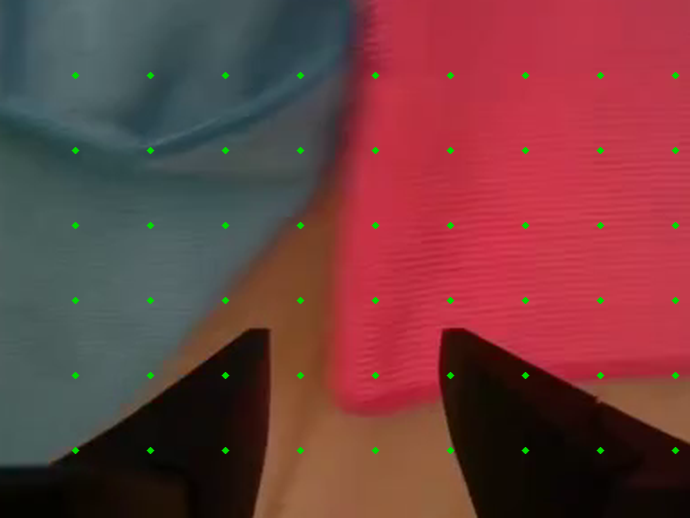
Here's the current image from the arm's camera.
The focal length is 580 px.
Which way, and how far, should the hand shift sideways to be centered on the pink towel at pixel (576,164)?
Right: 65 mm.
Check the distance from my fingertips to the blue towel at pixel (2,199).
93 mm.
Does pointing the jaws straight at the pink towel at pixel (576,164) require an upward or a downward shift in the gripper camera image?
Up.
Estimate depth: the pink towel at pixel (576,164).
164 mm.
